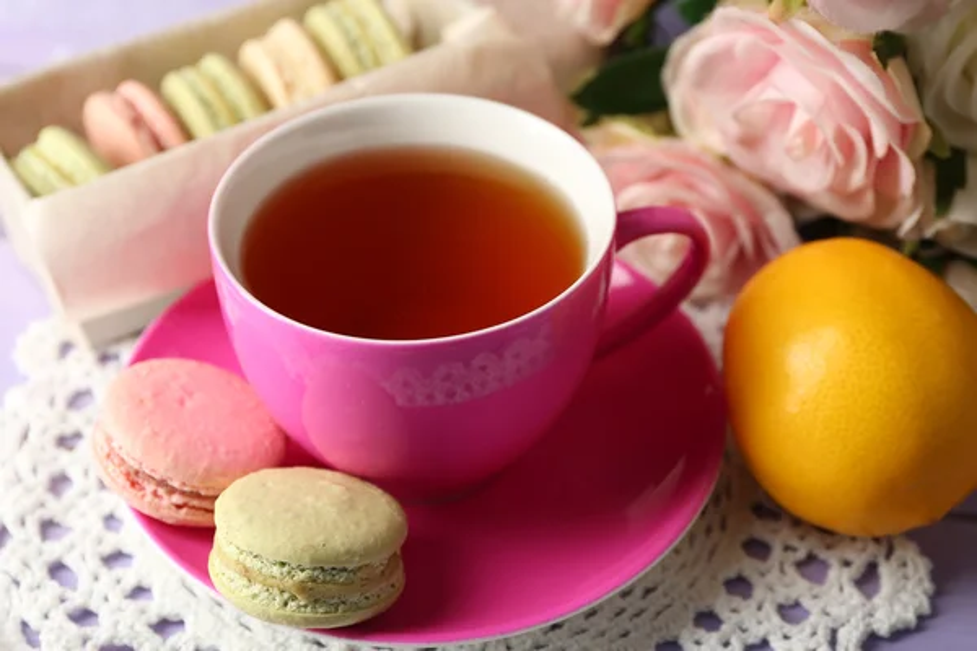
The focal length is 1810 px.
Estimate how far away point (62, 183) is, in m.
0.48
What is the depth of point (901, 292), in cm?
42.3
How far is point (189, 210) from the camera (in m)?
0.47
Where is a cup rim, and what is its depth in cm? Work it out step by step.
Location: (380, 103)
Edge pixels: (207, 214), (614, 204)
Size in pixels = √((614 - 207)² + (214 - 204)²) = 407 px
Real size ≈ 9.8 cm
Depth = focal length × real size / size in pixels = 1810 × 9.8 / 407 = 43.6 cm
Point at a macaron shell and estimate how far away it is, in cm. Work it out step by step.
Location: (279, 601)
Edge pixels: (214, 586), (386, 609)
Size in pixels = √((386 - 214)² + (609 - 586)²) = 174 px
Real size ≈ 3.8 cm
Depth = focal length × real size / size in pixels = 1810 × 3.8 / 174 = 39.5 cm
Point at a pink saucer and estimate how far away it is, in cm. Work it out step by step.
Location: (539, 498)
Edge pixels: (144, 528), (715, 469)
Size in pixels = √((715 - 144)² + (528 - 469)²) = 574 px
Real size ≈ 13.7 cm
Depth = focal length × real size / size in pixels = 1810 × 13.7 / 574 = 43.2 cm
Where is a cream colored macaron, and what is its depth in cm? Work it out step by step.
Location: (308, 547)
Edge pixels: (215, 537), (401, 560)
Size in pixels = √((401 - 215)² + (560 - 537)²) = 187 px
Real size ≈ 4.0 cm
Depth = focal length × real size / size in pixels = 1810 × 4.0 / 187 = 38.7 cm
